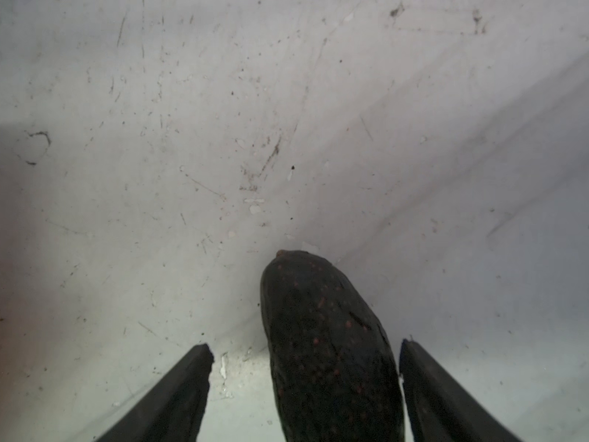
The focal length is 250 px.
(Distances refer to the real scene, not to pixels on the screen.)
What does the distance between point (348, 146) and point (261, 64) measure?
0.215 feet

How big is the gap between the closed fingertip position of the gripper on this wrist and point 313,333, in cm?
1.7

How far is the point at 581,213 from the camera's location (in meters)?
0.119

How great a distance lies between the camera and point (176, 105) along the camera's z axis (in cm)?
14.1

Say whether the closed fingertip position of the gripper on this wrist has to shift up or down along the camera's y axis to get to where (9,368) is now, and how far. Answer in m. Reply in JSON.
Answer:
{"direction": "down", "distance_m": 0.030}

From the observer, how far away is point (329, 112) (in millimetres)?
133

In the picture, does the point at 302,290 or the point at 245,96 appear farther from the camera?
the point at 245,96

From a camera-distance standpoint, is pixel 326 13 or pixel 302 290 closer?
pixel 302 290

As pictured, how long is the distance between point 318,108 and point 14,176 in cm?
18.1

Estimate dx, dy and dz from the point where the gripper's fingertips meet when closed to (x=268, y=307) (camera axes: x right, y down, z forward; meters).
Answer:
(-0.012, -0.016, 0.003)

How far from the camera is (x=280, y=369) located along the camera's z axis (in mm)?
87

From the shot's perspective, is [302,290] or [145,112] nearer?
[302,290]

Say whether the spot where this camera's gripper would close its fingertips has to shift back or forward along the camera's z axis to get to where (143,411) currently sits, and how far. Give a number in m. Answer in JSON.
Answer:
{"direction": "back", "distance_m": 0.030}

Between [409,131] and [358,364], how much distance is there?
108mm

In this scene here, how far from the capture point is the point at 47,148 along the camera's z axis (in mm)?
148

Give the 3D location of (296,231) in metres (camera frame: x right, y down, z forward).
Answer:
(0.001, 0.005, 0.134)

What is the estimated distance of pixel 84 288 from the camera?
144 millimetres

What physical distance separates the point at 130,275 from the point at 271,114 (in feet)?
0.374

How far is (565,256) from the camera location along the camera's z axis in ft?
0.392

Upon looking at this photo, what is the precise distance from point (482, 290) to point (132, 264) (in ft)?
0.609

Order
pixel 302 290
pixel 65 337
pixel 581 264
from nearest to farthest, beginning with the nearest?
pixel 302 290 < pixel 581 264 < pixel 65 337

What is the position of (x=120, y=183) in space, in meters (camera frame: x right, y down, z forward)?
(-0.098, -0.020, 0.143)

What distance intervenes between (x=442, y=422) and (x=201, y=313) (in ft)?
0.377

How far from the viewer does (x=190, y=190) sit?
0.458ft

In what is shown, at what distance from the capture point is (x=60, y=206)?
5.75 inches

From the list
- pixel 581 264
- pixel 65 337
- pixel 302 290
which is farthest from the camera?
pixel 65 337

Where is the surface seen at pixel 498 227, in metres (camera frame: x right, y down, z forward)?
(0.104, 0.003, 0.123)
